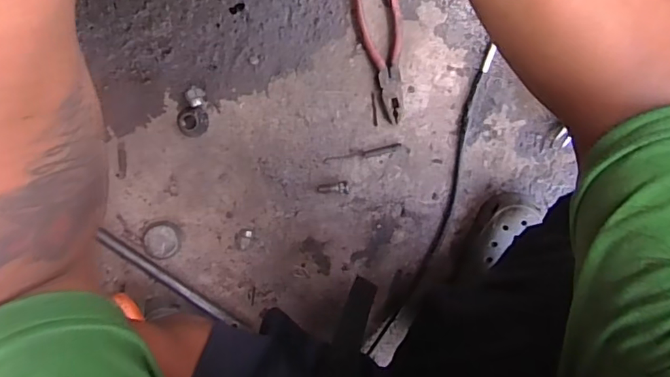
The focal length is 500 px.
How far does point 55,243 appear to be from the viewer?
0.25 meters

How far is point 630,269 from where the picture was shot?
23.6cm

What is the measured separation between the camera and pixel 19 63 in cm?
17.2

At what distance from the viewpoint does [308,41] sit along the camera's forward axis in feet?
2.17

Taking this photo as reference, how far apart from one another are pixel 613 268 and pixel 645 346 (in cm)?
3.8

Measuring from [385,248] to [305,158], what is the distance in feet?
0.55

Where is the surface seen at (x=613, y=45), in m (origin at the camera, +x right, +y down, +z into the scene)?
(0.142, -0.073, 0.256)

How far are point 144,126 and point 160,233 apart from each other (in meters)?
0.15

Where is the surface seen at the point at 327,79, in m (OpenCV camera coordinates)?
(-0.010, -0.146, 0.669)

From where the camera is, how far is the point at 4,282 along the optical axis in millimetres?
249

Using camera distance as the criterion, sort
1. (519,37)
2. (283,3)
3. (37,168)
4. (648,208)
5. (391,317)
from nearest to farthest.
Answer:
1. (37,168)
2. (648,208)
3. (519,37)
4. (283,3)
5. (391,317)

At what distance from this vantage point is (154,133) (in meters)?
0.68

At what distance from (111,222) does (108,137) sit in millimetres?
115

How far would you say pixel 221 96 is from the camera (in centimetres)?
67.2

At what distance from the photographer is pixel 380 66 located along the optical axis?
663 mm

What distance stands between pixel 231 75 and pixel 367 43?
186 mm

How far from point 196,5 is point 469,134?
0.40 meters

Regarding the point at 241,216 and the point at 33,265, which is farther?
the point at 241,216

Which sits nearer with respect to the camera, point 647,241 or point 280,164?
point 647,241

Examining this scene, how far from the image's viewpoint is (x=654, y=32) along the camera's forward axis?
10.03 inches

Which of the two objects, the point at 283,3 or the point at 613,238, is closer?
the point at 613,238

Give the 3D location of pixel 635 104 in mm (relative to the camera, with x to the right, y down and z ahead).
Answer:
(164, -46, 273)

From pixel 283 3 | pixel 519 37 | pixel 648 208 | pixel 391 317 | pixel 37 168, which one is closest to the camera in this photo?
pixel 37 168
